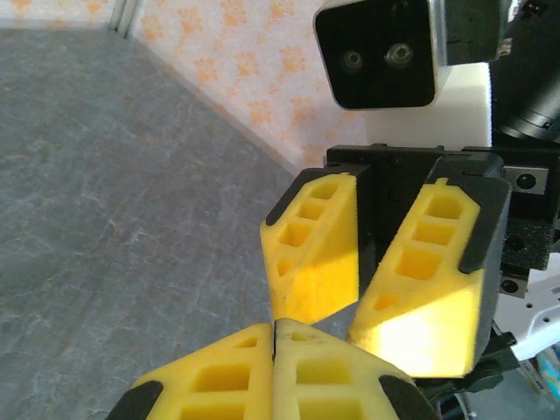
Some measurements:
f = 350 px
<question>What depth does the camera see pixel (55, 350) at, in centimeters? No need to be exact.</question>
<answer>Somewhere near 27 centimeters.</answer>
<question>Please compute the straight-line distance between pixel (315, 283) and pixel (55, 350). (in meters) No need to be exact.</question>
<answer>Straight line: 0.25 meters.</answer>
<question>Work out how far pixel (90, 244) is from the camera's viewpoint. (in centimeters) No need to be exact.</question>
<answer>The camera is 34 centimeters from pixel (90, 244).</answer>
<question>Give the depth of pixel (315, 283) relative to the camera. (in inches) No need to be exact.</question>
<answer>Pixel (315, 283) sits about 5 inches away.</answer>
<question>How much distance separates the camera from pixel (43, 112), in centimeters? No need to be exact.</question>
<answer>I'd estimate 43 centimeters.</answer>
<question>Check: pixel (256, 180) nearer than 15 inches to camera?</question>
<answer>nope</answer>
